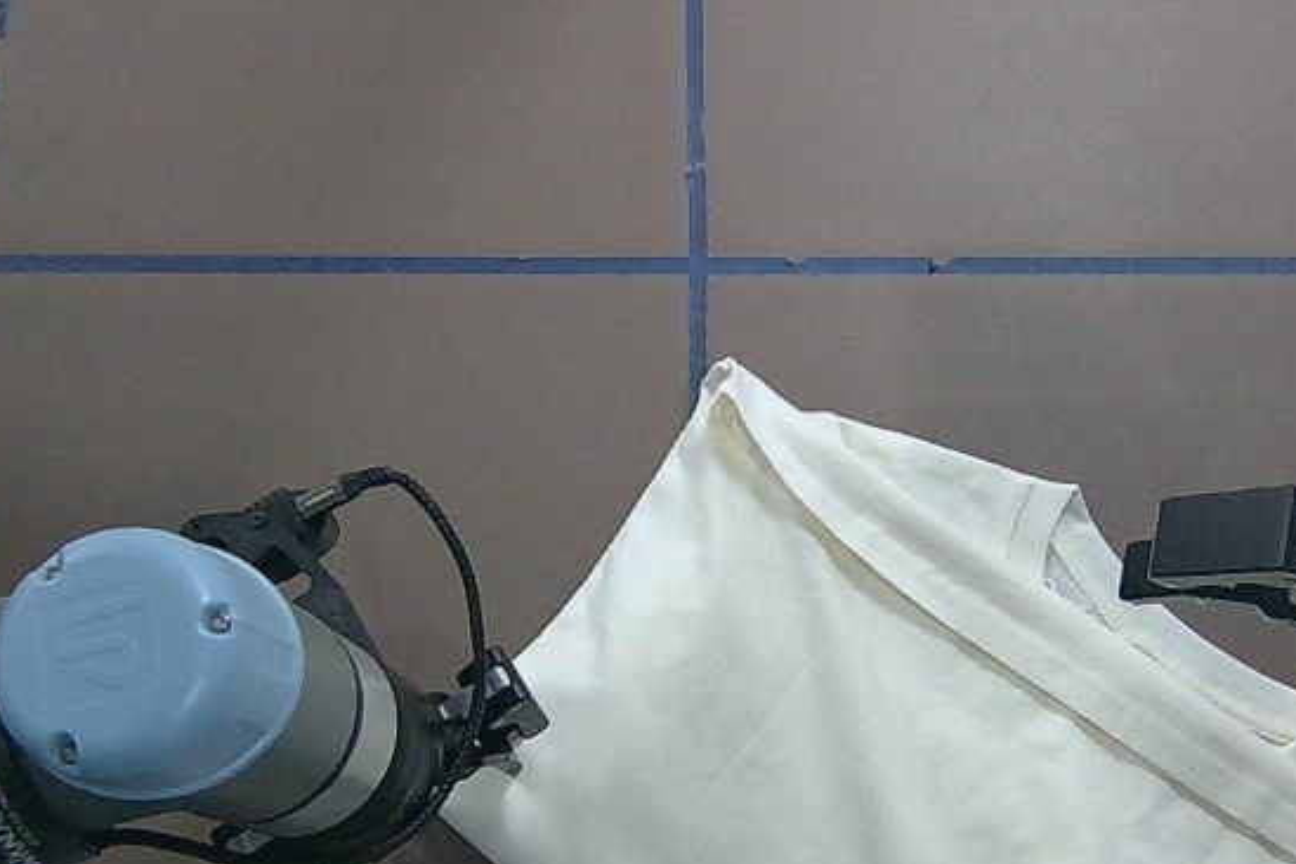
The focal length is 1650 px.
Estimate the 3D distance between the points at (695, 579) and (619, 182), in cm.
24.6
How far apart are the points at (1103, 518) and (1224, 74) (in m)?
0.28
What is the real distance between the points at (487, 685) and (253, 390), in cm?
27.3
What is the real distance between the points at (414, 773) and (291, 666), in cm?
13.6
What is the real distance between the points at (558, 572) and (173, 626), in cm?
38.1
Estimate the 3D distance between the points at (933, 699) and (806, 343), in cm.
20.5
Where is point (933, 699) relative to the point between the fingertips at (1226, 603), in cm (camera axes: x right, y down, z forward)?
-8.4, 6.4, 19.9
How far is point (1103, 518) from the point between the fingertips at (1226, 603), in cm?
23.9
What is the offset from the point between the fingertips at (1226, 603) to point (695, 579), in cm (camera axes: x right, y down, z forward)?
-20.1, 0.5, 19.1
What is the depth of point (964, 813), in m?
0.79
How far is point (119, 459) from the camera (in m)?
0.86
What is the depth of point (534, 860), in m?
0.76
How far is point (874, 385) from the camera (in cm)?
87.7
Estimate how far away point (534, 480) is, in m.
0.86
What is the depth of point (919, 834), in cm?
78.0
